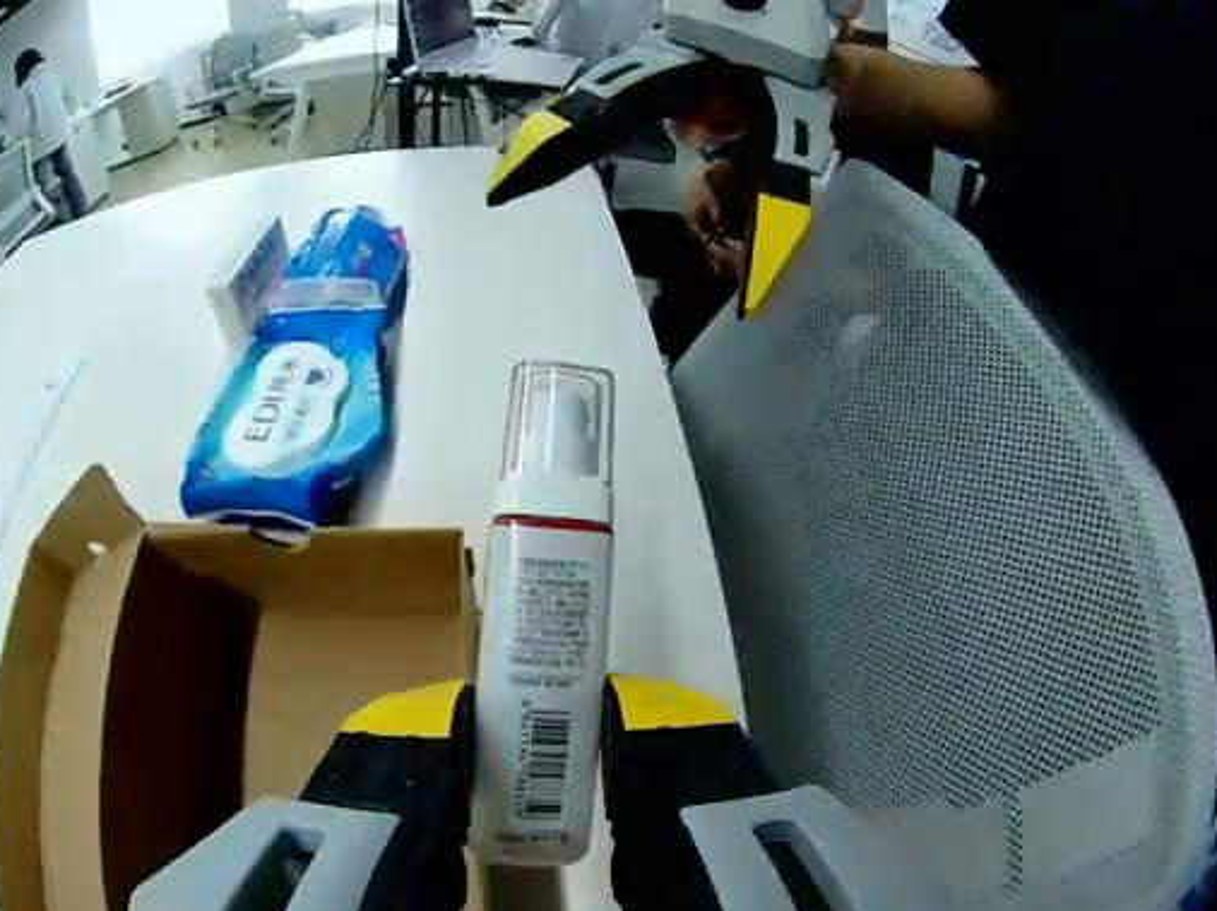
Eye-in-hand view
The physical width of the white foam-pump bottle comes out to 26mm.
Relative to the camera, the white foam-pump bottle sits at a depth of 102mm.
